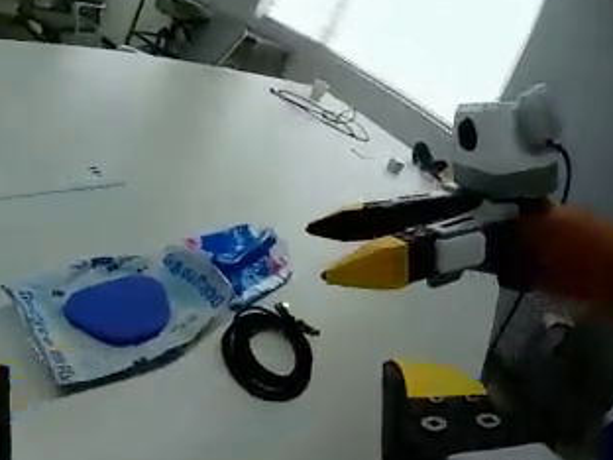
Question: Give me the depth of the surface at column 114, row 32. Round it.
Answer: about 2.9 m

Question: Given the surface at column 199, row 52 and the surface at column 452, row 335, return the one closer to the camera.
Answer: the surface at column 452, row 335

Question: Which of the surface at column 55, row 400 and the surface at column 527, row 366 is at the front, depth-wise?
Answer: the surface at column 55, row 400

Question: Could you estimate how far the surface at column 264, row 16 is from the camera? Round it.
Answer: about 2.7 m

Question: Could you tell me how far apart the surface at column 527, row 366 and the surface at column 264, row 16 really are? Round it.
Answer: about 2.8 m

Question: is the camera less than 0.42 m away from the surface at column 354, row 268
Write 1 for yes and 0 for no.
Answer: 1

